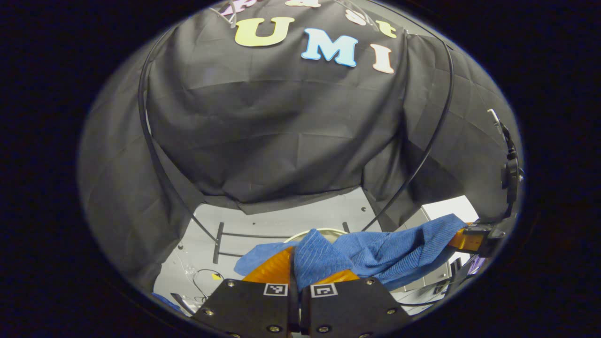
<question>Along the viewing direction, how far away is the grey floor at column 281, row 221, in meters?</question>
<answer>1.024 m</answer>
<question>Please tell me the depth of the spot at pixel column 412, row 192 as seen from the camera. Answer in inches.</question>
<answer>38.2 in</answer>
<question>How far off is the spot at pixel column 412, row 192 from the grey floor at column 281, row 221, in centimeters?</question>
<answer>107.9 cm</answer>
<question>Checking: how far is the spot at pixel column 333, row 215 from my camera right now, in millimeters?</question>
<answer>1109 mm</answer>
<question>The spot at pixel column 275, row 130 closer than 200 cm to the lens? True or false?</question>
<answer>True</answer>
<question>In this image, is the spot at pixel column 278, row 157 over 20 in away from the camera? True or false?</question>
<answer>True</answer>
